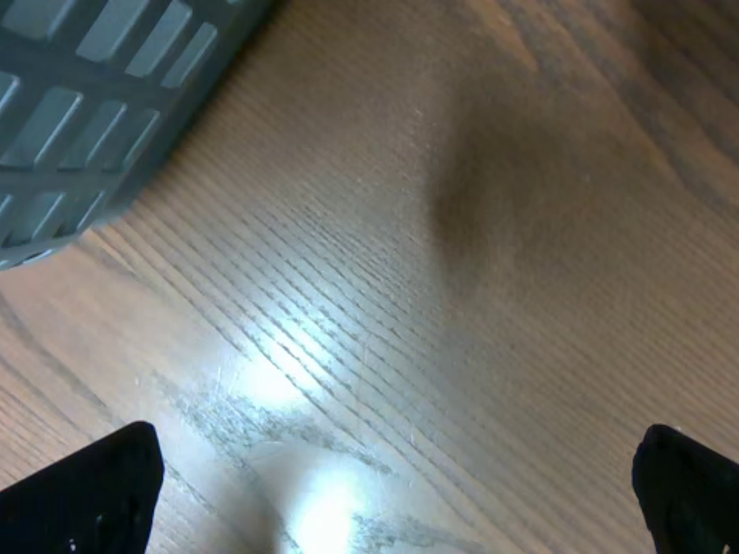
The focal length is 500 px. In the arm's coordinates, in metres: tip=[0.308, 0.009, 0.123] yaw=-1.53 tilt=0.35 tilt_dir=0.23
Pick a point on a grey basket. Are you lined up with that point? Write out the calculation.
Grey basket: at (53, 86)
Spot straight below the gripper: (413, 319)
Offset right in the image: about -0.089 m
Offset up in the image: about 0.078 m
Image right, in the arm's axes = (cos(yaw), sin(yaw)) = (cos(-1.53), sin(-1.53)) = (0.041, -0.999)
Image up, in the arm's axes = (-sin(yaw), cos(yaw)) = (0.999, 0.041)
Move = offset right * image right + offset up * image up = -0.089 * (0.041, -0.999) + 0.078 * (0.999, 0.041) = (0.074, 0.092) m
Goal = tip + move = (0.308, 0.009) + (0.074, 0.092) = (0.382, 0.101) m
Distance to move = sqrt(0.074^2 + 0.092^2) = 0.118 m
Lined up (within 0.02 m)? 0.118 >= 0.02, so no
